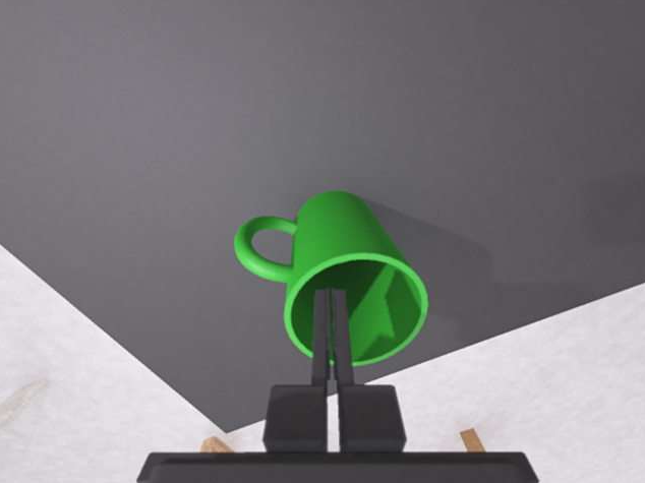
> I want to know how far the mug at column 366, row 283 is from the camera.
200 mm
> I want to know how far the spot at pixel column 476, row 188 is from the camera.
222 mm
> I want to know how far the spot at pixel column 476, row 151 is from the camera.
208 mm
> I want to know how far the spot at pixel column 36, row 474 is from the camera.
1449 mm
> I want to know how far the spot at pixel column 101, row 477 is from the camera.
1502 mm
